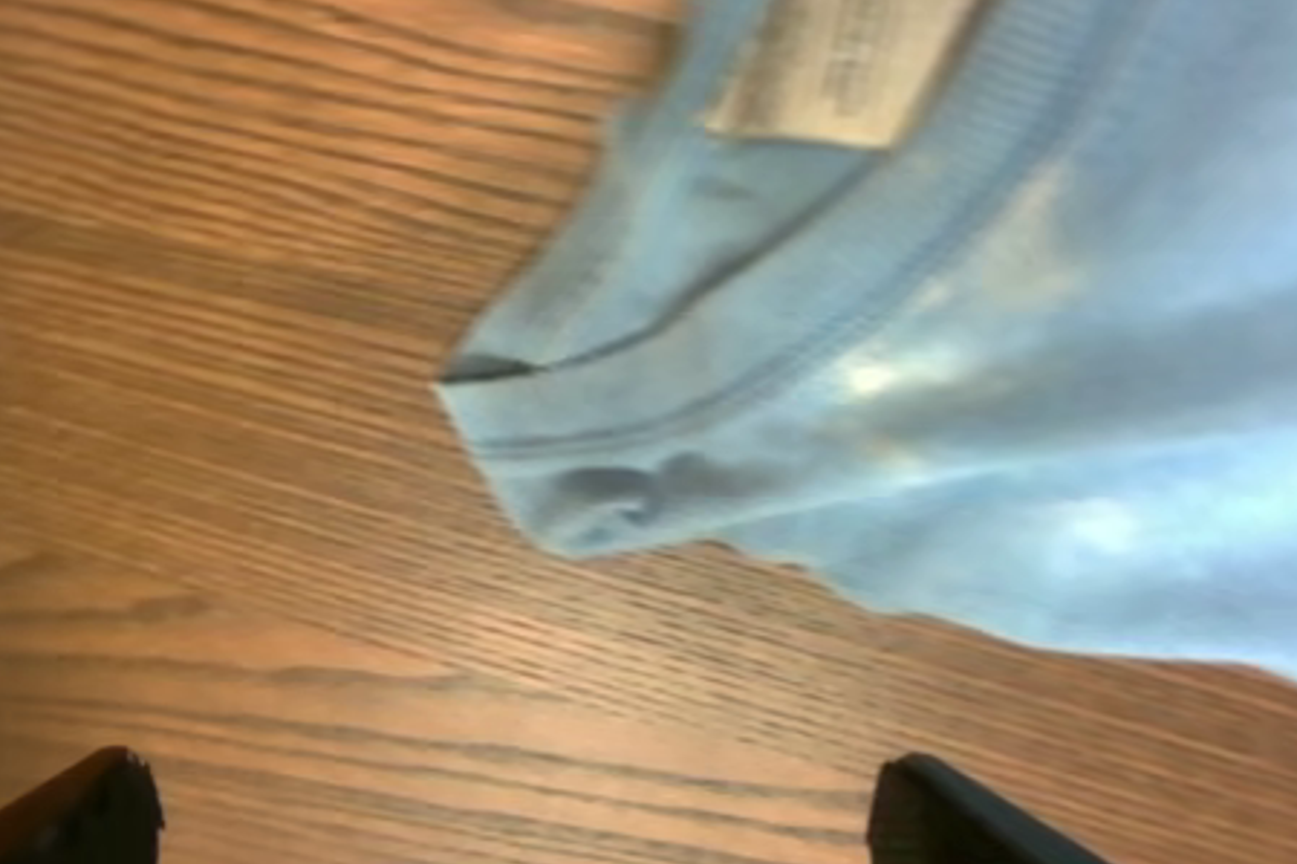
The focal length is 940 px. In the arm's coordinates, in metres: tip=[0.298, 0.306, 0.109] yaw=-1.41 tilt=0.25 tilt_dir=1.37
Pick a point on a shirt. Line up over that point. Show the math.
Shirt: pixel (1099, 348)
Where the gripper would land: (640, 444)
Gap right in the image ≈ 0.084 m
Gap up in the image ≈ 0.027 m
Image right, in the arm's axes = (cos(yaw), sin(yaw)) = (cos(-1.41), sin(-1.41)) = (0.160, -0.987)
Image up, in the arm's axes = (-sin(yaw), cos(yaw)) = (0.987, 0.160)
Move = gap right × image right + gap up × image up = 0.084 × (0.160, -0.987) + 0.027 × (0.987, 0.160) = (0.040, -0.079) m
Goal = tip + move = (0.298, 0.306) + (0.040, -0.079) = (0.338, 0.227) m
Length of the move = √(0.040² + (-0.079)²) = 0.089 m
Lined up before moving (within 0.02 m)? 0.089 ≥ 0.02, so no
